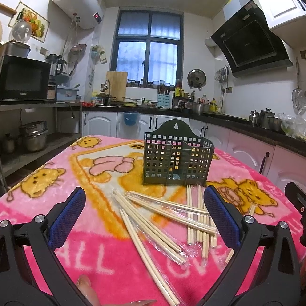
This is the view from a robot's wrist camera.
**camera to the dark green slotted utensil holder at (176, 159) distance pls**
0.36 metres.

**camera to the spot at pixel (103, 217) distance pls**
0.22 metres.

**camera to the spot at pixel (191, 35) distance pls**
1.76 metres.

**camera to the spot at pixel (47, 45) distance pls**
0.90 metres.

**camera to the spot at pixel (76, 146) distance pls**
0.59 metres.

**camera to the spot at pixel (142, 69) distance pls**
2.00 metres.

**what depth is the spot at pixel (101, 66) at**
1.81 metres.

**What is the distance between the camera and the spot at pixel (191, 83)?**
1.97 metres.

